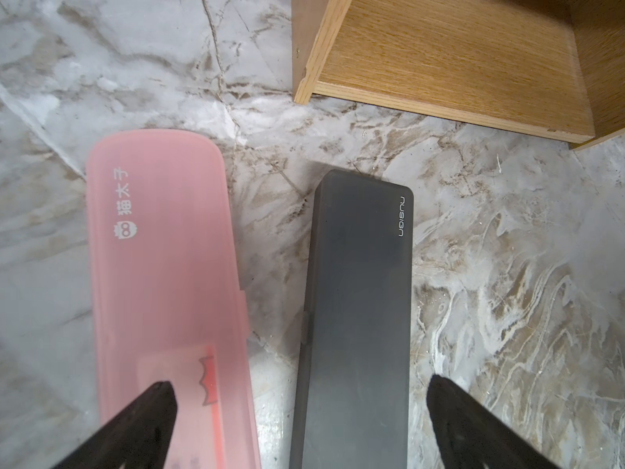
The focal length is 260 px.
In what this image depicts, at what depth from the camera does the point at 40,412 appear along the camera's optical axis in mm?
127

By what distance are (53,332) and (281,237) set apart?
136 millimetres

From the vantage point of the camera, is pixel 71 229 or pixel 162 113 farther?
pixel 162 113

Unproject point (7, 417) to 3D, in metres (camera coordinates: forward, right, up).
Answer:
(0.123, -0.154, -0.087)

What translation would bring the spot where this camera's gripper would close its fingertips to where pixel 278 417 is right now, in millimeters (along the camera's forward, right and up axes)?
(69, -18, -55)

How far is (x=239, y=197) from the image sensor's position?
17.9 cm

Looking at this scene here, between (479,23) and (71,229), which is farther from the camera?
(479,23)

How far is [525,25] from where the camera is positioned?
272 millimetres

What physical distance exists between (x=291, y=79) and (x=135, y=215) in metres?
0.146

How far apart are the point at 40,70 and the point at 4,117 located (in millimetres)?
34

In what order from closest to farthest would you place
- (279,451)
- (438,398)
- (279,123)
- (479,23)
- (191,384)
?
(438,398), (191,384), (279,451), (279,123), (479,23)

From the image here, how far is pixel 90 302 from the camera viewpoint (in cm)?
14.2

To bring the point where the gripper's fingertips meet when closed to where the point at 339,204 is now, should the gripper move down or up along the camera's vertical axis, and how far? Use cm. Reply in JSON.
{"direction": "up", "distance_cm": 7.2}

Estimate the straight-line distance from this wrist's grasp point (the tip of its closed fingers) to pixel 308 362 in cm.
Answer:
6.0

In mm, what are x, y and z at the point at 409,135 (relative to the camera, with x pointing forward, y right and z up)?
(234, 83, 79)

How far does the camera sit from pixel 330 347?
155 mm

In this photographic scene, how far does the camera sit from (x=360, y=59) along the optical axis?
7.97 inches

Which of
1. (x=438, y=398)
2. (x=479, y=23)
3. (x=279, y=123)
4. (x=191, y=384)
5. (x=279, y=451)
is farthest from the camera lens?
(x=479, y=23)

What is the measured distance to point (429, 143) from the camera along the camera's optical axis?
0.785 feet

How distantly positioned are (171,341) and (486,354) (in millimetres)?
237

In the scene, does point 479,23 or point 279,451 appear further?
point 479,23

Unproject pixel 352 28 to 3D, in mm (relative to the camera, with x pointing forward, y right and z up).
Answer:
(205, 30, 145)

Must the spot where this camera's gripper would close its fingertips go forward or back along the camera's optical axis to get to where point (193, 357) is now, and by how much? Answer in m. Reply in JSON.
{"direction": "forward", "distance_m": 0.044}

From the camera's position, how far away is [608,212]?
301 mm

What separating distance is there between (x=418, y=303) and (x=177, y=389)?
17.2 centimetres

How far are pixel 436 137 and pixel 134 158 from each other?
23.5 centimetres

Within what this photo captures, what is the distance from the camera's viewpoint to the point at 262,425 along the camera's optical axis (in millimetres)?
159
